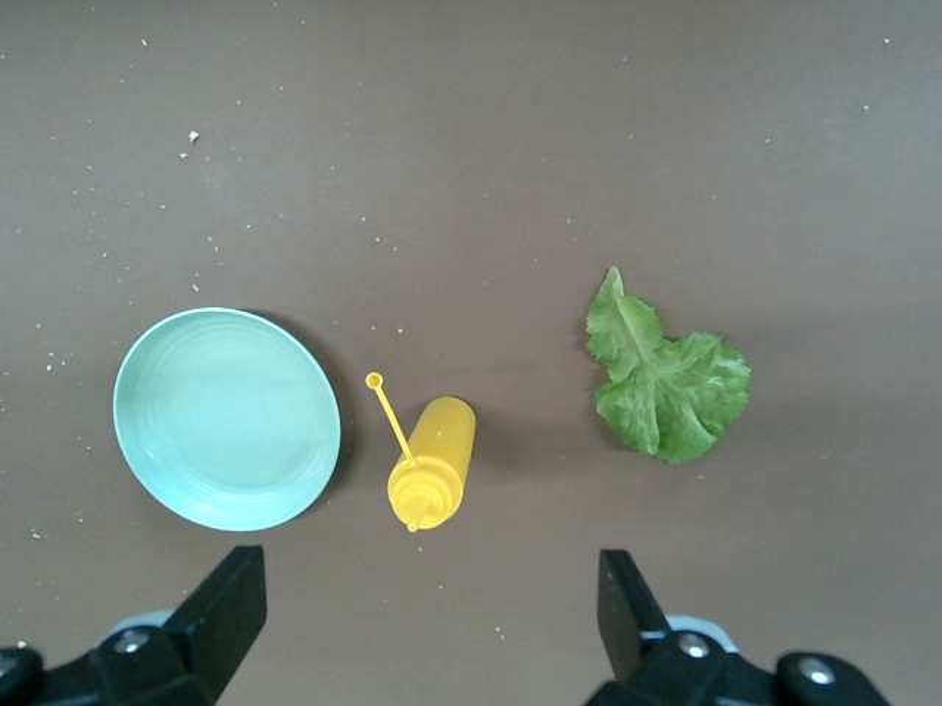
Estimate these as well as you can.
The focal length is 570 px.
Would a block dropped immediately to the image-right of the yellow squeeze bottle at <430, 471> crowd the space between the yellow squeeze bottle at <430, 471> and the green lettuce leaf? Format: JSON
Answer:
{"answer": "yes"}
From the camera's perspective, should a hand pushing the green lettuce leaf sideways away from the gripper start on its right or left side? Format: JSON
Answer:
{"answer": "left"}
